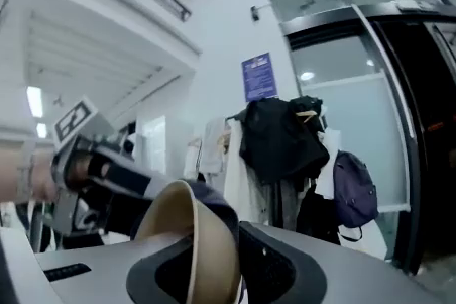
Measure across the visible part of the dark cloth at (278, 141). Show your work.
Real span ≈ 37.7 cm
Edges: (246, 160), (306, 126)
Span in the image = √((306 - 246)² + (160 - 126)²) = 69 px
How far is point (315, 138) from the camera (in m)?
0.71
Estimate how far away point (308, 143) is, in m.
0.68
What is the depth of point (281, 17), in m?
1.66
